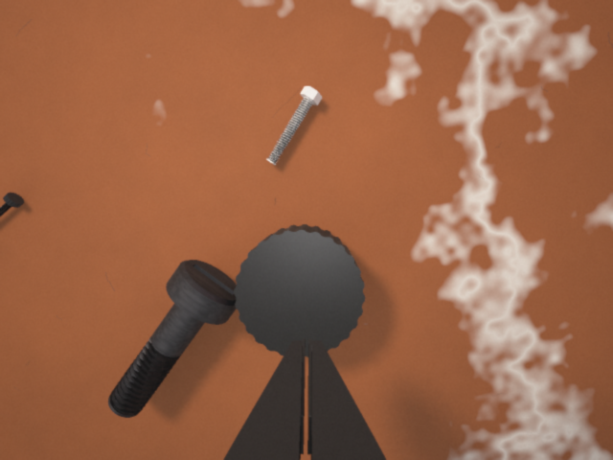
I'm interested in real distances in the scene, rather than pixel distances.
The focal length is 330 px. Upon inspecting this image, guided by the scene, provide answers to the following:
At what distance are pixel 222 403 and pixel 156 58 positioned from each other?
0.17 meters

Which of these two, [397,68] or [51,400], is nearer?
[397,68]

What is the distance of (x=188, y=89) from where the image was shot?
0.488ft

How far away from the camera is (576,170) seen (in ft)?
0.48

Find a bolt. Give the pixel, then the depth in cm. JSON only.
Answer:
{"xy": [175, 332], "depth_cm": 13.6}

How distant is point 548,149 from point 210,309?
15.9 centimetres

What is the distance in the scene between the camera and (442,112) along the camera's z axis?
0.14m

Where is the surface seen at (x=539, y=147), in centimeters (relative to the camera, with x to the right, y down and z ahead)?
(10.2, -3.6, 14.5)

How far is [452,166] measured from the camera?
0.484ft

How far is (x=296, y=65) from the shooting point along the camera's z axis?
14.6 cm

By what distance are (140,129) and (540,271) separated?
194 mm

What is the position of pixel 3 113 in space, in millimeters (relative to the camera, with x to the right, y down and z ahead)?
(-140, -54, 153)

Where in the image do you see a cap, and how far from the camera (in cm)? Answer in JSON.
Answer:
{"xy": [299, 289], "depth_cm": 12.9}

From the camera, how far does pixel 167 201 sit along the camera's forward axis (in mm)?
154

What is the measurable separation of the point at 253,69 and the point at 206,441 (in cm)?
18.0

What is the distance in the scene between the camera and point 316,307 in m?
0.13

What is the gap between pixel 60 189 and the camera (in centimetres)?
15.6
